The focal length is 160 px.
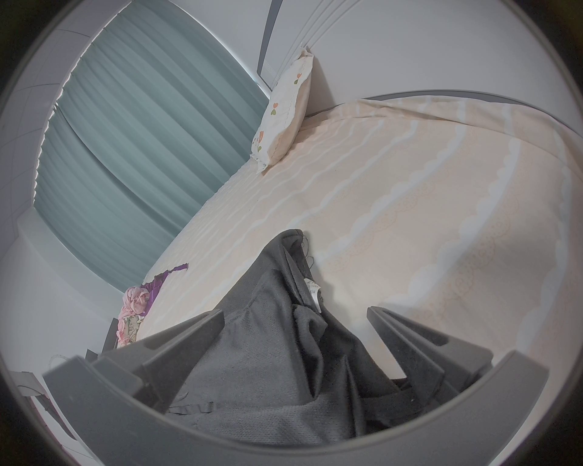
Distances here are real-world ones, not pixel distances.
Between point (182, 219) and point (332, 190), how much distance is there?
1740 mm

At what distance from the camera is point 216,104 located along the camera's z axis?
1044 mm

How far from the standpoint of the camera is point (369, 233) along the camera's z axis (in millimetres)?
135

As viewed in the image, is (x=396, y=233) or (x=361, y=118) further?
(x=361, y=118)

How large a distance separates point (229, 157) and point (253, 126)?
0.361m

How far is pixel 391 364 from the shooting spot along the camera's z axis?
6.6 cm

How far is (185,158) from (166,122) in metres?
0.384

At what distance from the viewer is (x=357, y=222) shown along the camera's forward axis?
5.95 inches

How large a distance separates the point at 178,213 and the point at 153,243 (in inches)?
20.22

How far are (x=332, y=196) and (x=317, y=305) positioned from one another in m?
0.146

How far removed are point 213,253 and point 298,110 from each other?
0.483m

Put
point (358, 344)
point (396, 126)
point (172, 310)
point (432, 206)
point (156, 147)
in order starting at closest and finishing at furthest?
point (358, 344) < point (432, 206) < point (396, 126) < point (172, 310) < point (156, 147)

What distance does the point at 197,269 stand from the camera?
350 millimetres

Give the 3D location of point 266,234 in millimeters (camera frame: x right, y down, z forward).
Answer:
(-37, 2, 244)

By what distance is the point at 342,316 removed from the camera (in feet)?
0.341

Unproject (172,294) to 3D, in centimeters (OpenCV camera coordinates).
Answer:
(-33.6, 17.8, 36.8)

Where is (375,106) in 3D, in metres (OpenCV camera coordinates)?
(0.211, -0.314, 0.295)

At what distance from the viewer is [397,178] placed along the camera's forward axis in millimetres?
150

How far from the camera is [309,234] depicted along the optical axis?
184 millimetres

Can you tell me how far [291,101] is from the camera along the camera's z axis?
40.1cm

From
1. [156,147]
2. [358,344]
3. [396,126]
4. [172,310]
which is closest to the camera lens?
[358,344]

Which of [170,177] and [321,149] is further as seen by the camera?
[170,177]

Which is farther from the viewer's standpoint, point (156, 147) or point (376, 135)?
point (156, 147)
